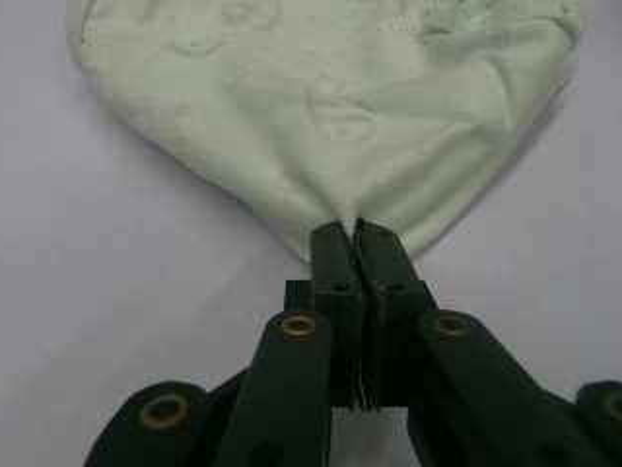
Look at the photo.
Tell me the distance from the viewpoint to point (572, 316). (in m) 0.112 m
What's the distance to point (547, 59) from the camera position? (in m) 0.102 m
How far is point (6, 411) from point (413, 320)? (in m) 0.099 m
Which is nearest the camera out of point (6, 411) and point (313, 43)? point (6, 411)
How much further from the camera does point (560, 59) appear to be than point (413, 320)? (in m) 0.033 m
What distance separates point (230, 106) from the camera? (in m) 0.105 m
